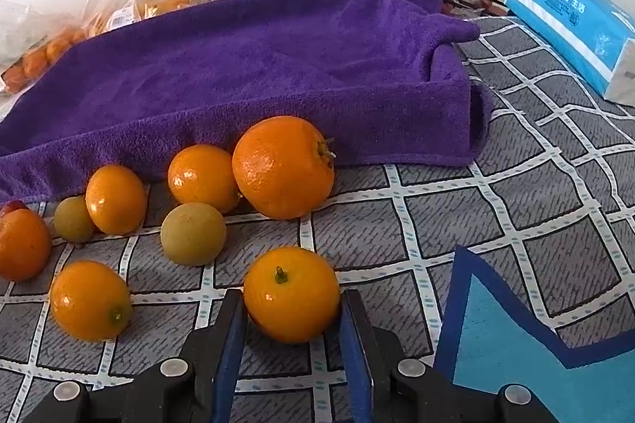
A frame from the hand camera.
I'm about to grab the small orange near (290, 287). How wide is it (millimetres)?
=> 30 millimetres or so.
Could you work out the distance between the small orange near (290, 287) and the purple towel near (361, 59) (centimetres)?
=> Estimated: 19.1 centimetres.
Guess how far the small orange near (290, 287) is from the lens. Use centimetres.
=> Roughly 10.1 centimetres.
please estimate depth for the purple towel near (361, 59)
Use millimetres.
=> I'd estimate 233 millimetres.
